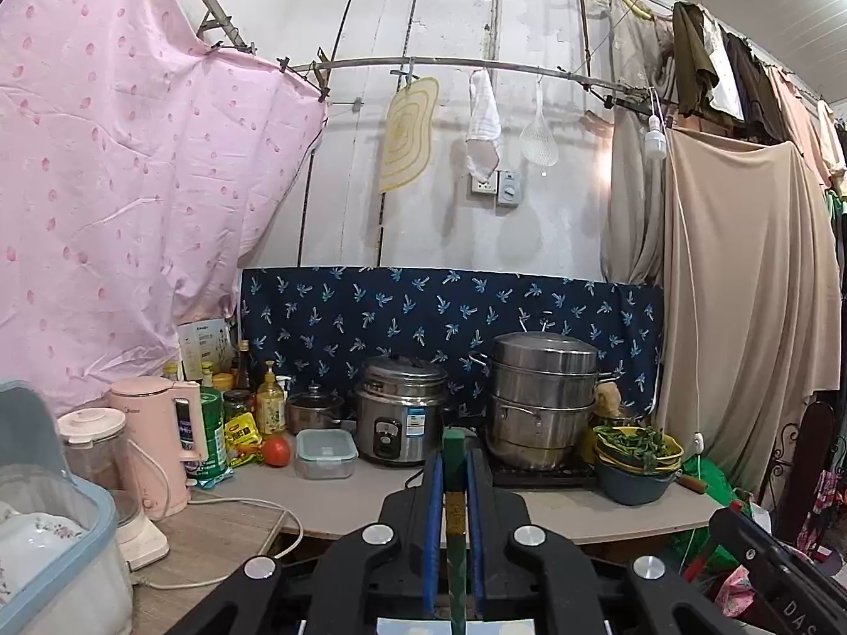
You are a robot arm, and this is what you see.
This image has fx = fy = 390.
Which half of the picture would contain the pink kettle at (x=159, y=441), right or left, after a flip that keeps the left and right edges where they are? left
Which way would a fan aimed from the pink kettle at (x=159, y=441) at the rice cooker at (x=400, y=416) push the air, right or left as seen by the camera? right
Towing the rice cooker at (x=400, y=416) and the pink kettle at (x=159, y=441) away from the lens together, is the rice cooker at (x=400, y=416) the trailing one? no
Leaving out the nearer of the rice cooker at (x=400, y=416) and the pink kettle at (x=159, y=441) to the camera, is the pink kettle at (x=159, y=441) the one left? no
